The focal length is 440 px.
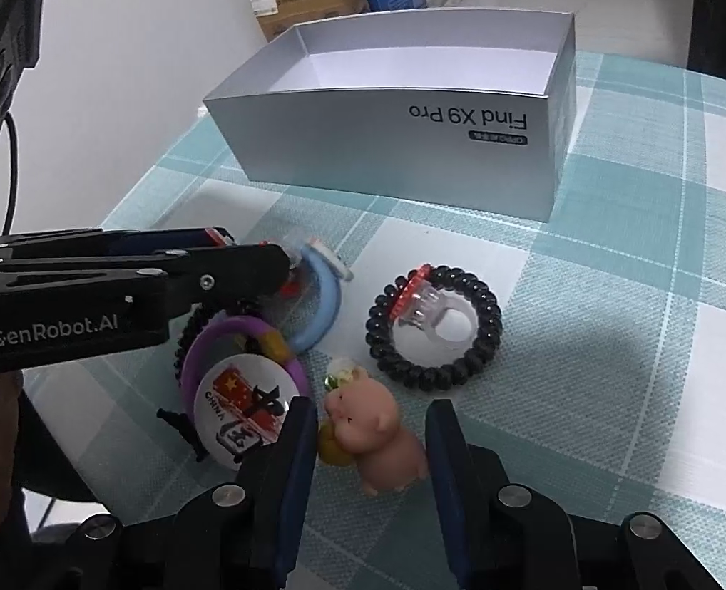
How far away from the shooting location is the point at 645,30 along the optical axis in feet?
3.247

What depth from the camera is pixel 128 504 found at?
15.4 centimetres

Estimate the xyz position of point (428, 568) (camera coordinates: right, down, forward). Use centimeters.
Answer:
(2.0, 8.3, 11.4)

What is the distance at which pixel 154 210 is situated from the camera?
11.02 inches

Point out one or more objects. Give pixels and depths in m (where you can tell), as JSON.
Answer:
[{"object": "light-blue ring", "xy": [322, 302]}, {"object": "clear red-topped ring", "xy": [432, 310]}, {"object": "purple ring", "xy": [230, 326]}, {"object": "open grey box", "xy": [398, 146], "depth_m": 0.183}, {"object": "pink pig", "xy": [376, 431], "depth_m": 0.107}, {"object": "CHINA badge", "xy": [240, 395], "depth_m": 0.146}]

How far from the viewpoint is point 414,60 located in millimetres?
241

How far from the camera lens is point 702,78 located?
0.669ft

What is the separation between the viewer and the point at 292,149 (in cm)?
21.9

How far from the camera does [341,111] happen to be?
0.592 feet

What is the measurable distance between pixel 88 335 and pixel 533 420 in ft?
0.428

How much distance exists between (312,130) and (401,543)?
17.8 centimetres

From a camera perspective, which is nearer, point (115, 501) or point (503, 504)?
point (503, 504)

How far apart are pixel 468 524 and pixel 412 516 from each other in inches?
2.46

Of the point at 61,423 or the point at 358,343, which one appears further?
the point at 61,423

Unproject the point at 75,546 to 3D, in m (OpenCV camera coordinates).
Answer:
(-0.051, 0.045, 0.056)

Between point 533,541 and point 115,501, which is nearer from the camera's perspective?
point 533,541

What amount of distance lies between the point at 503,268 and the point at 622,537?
0.122 meters

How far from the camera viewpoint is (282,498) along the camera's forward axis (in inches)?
3.01
